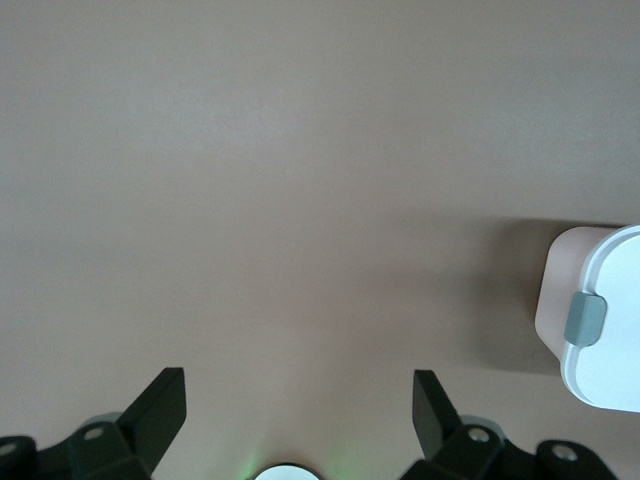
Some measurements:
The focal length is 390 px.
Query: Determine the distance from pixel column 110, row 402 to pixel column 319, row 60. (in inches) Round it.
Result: ~27 inches
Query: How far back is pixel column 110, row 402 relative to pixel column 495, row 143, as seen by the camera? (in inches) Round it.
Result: ~5 inches
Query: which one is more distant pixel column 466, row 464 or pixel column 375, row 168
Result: pixel column 375, row 168
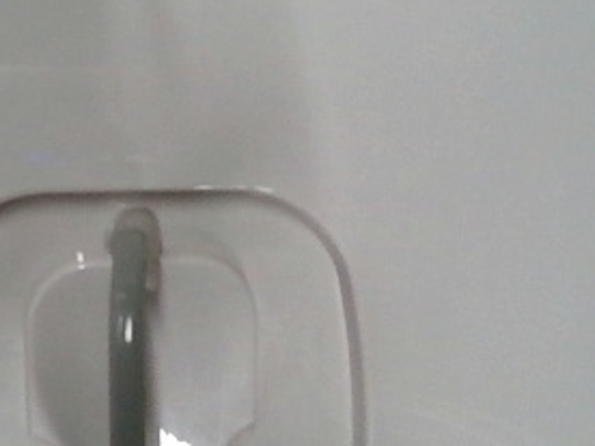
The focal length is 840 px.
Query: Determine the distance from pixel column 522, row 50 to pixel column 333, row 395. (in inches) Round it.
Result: ~3 inches
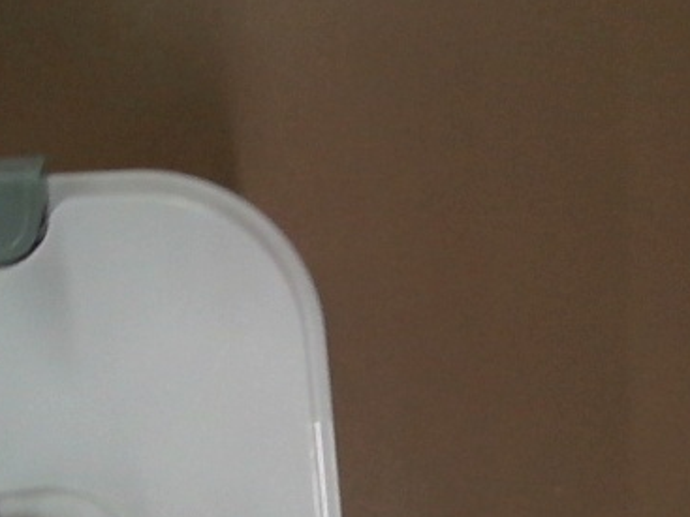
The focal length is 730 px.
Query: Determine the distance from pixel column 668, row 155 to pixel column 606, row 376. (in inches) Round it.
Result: ~6 inches
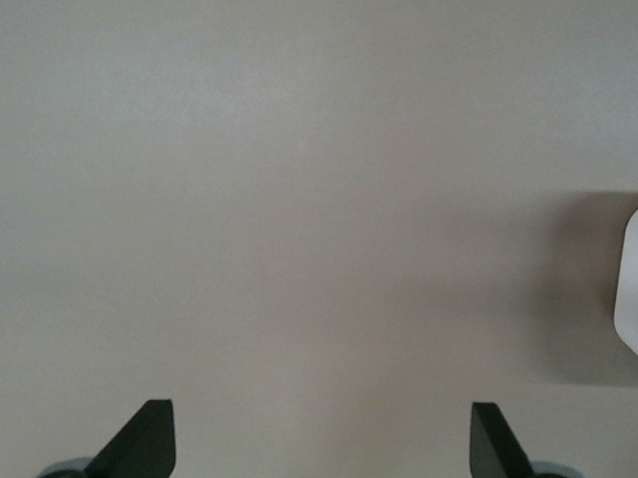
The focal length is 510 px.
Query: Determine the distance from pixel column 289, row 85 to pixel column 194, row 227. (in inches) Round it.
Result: ~9 inches
